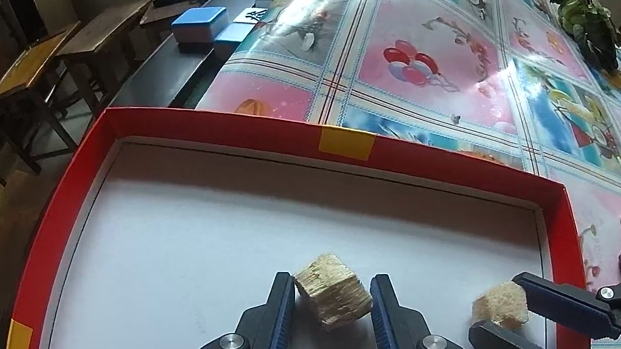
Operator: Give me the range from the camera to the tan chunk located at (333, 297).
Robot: about 108 mm
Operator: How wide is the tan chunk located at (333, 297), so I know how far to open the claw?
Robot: about 21 mm
